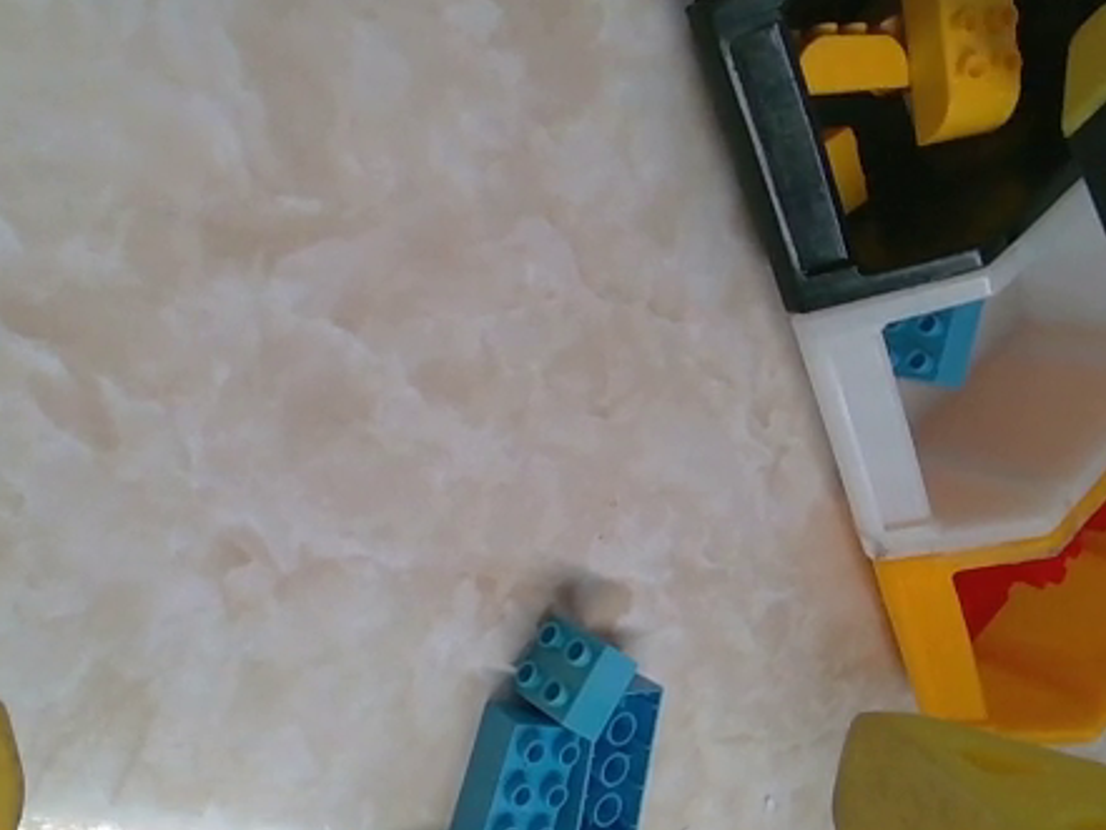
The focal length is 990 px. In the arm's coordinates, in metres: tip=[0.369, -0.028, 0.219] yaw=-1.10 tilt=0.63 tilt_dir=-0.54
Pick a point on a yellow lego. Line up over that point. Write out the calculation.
Yellow lego: at (959, 11)
Going straight down, the gripper lands at: (30, 431)
Gap right in the picture ≈ 0.310 m
Gap up in the picture ≈ 0.138 m
Picture right, in the arm's axes = (cos(yaw), sin(yaw)) = (cos(-1.10), sin(-1.10)) = (0.454, -0.891)
Picture up, in the arm's axes = (-sin(yaw), cos(yaw)) = (0.891, 0.454)
Move = gap right * picture right + gap up * picture up = 0.310 * (0.454, -0.891) + 0.138 * (0.891, 0.454) = (0.264, -0.214) m
New position = tip + move = (0.369, -0.028) + (0.264, -0.214) = (0.633, -0.242) m
Distance to move = sqrt(0.264^2 + (-0.214)^2) = 0.340 m
Already lined up (within 0.02 m)? 0.340 >= 0.02, so no
